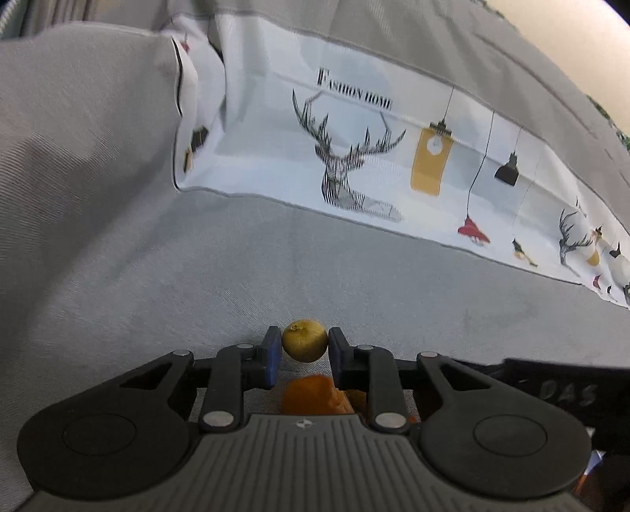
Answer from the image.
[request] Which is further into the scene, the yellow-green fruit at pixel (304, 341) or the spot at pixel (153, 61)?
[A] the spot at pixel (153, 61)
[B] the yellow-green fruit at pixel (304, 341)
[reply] A
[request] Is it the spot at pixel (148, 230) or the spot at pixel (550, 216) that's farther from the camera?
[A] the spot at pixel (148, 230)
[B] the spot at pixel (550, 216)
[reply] B
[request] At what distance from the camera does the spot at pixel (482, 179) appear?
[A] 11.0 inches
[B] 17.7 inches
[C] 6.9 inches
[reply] B
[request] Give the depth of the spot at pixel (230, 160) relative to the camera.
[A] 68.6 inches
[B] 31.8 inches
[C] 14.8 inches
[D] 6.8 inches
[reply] C
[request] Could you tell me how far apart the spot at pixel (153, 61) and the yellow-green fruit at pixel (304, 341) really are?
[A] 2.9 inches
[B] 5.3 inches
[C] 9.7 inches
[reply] C
